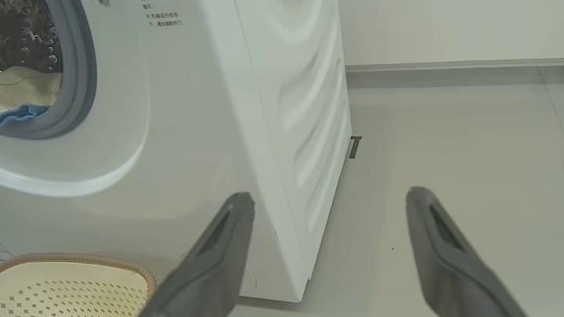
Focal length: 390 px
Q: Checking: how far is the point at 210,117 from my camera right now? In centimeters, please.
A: Roughly 35.9 cm.
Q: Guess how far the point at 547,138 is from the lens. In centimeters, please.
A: It's 70.5 cm away.
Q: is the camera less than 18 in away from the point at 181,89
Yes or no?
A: Yes
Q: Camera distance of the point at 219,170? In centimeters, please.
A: It's roughly 40.3 cm from the lens.
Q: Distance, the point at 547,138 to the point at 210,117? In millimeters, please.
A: My estimate is 682 mm.
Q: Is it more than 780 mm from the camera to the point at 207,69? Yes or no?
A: No
